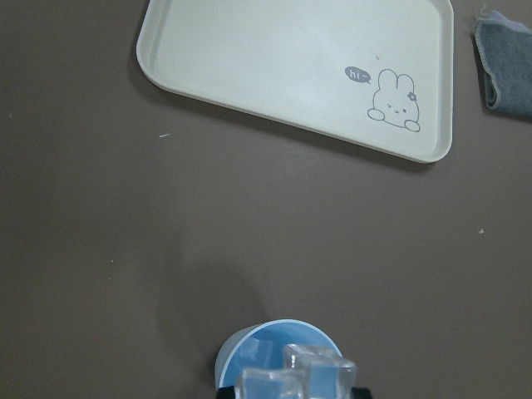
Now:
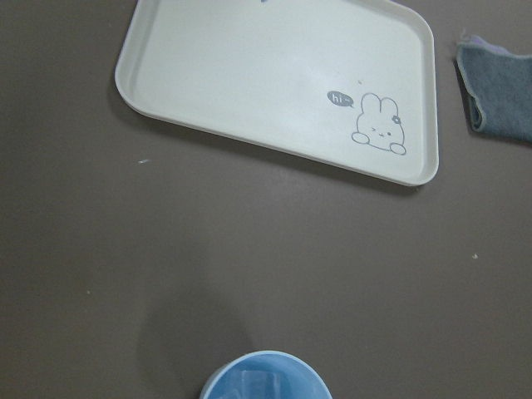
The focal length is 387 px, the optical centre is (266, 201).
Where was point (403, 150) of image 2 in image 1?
[417, 127]
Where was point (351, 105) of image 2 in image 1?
[368, 81]
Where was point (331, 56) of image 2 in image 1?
[349, 30]
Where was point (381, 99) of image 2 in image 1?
[398, 75]
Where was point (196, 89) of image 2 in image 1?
[215, 63]
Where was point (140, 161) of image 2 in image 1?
[160, 135]
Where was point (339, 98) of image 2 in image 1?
[357, 74]
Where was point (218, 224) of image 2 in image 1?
[236, 197]
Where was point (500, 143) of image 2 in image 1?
[514, 121]
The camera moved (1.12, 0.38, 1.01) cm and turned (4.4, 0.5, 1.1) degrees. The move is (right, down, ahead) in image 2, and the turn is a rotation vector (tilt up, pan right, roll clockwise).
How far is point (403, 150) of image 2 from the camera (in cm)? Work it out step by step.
In image 1: (417, 127)
Lens distortion: small
Corrected for the turn = (417, 127) rotated by (-4.4, -0.5, -1.1) degrees = (410, 155)
Shift in x = 410 - 403 = 7 px, too small to triangulate
Estimated depth ~ 38.7 cm
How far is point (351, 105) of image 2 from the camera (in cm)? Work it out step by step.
In image 1: (368, 81)
Lens distortion: small
Corrected for the turn = (368, 81) rotated by (-4.4, -0.5, -1.1) degrees = (360, 111)
Shift in x = 360 - 351 = 9 px, too small to triangulate
Estimated depth ~ 38.8 cm
